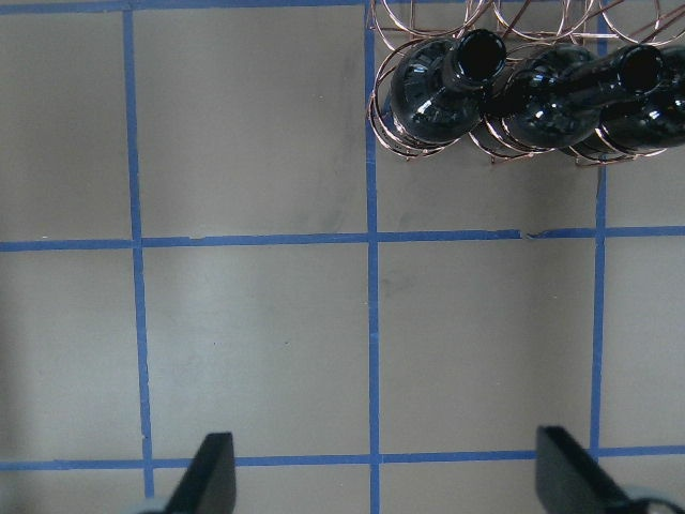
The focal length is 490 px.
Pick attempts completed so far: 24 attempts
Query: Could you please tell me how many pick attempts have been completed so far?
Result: 24 attempts.
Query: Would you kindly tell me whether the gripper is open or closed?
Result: It is open.
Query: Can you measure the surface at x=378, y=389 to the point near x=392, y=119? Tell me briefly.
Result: approx 28.8 centimetres
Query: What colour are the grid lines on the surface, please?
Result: Blue.
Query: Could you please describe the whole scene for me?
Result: Three dark, glossy bottles sit in a copper-coloured wire rack at the top right of the view. The surface beneath is plain greyish-beige, marked with a grid of blue lines. Two dark gripper fingers show at the bottom edge, with empty space between them.
